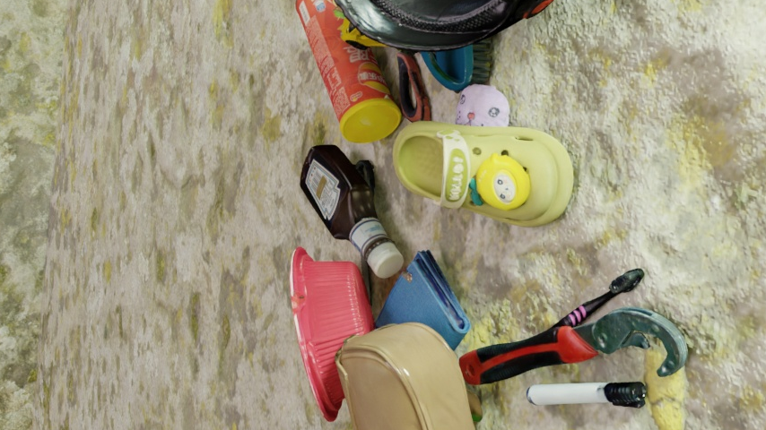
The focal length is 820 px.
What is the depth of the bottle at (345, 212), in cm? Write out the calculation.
Edges: (333, 144), (378, 277)
True span across the view ≈ 16.4 cm
Apparent span = √((378 - 333)² + (277 - 144)²) = 140 px
Distance from the camera = focal length · true span / apparent span = 820 · 16.4 / 140 = 96.1 cm
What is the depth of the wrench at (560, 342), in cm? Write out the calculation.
Edges: (459, 358), (688, 348)
True span across the view ≈ 19.8 cm
Apparent span = √((688 - 459)² + (358 - 348)²) = 229 px
Distance from the camera = focal length · true span / apparent span = 820 · 19.8 / 229 = 70.9 cm
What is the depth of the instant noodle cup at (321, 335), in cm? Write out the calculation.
Edges: (300, 247), (333, 421)
True span across the view ≈ 19.7 cm
Apparent span = √((333 - 300)² + (421 - 247)²) = 177 px
Distance from the camera = focal length · true span / apparent span = 820 · 19.7 / 177 = 91.3 cm
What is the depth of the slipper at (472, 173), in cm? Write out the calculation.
Edges: (394, 145), (574, 189)
True span across the view ≈ 16.8 cm
Apparent span = √((574 - 394)² + (189 - 145)²) = 185 px
Distance from the camera = focal length · true span / apparent span = 820 · 16.8 / 185 = 74.5 cm
